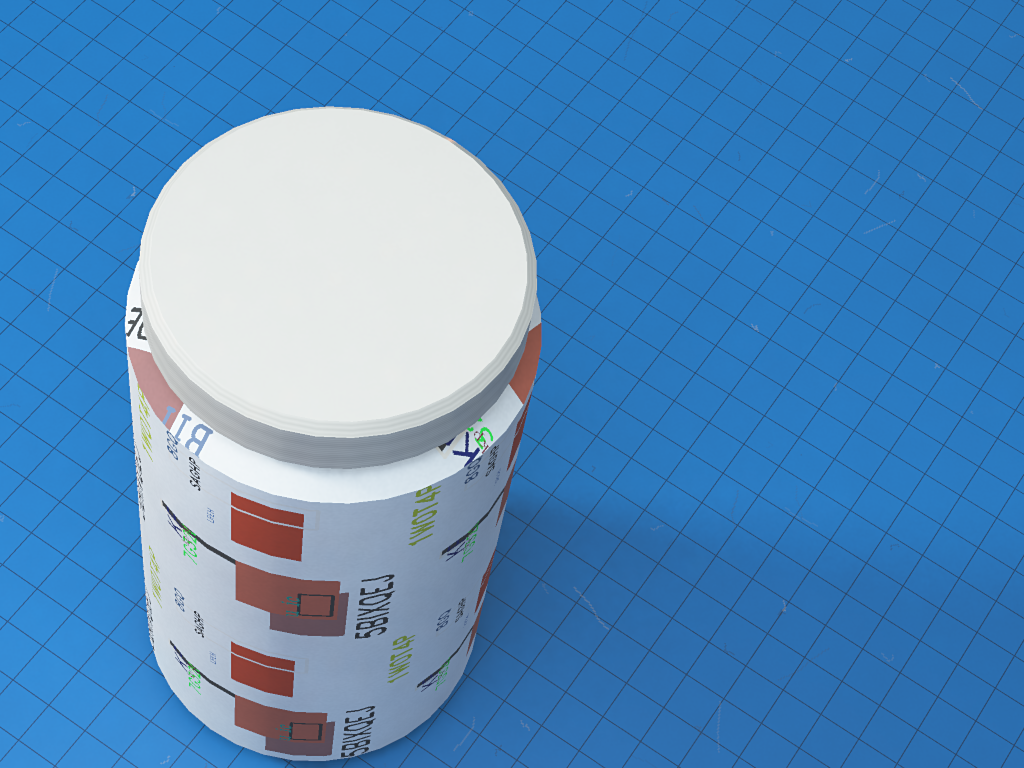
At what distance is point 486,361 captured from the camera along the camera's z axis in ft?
1.244

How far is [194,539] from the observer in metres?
0.416

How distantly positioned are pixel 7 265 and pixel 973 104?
0.885ft

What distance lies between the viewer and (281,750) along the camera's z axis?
486 millimetres

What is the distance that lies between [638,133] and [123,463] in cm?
17.0

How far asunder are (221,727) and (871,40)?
10.96 inches

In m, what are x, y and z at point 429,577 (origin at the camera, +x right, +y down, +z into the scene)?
(-0.016, 0.037, 0.425)

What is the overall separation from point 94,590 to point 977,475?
0.221 metres

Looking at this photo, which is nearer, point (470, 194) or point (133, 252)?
point (470, 194)

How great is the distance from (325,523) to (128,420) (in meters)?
0.158

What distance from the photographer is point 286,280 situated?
383mm

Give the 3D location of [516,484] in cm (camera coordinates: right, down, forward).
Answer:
(0.1, 2.5, 53.9)

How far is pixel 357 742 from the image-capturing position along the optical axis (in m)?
0.485

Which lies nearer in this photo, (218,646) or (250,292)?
(250,292)

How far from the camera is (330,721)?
0.471m

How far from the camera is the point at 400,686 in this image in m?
0.467

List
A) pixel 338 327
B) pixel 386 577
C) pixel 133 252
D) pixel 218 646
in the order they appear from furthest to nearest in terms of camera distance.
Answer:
1. pixel 133 252
2. pixel 218 646
3. pixel 386 577
4. pixel 338 327

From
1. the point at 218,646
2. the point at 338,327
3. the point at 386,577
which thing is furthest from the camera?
the point at 218,646

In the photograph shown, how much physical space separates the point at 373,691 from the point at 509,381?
0.100 m

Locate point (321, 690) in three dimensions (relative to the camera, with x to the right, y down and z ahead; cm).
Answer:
(-4.0, 6.4, 45.6)

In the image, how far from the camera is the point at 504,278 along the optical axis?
0.389m

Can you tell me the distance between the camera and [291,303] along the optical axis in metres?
0.381
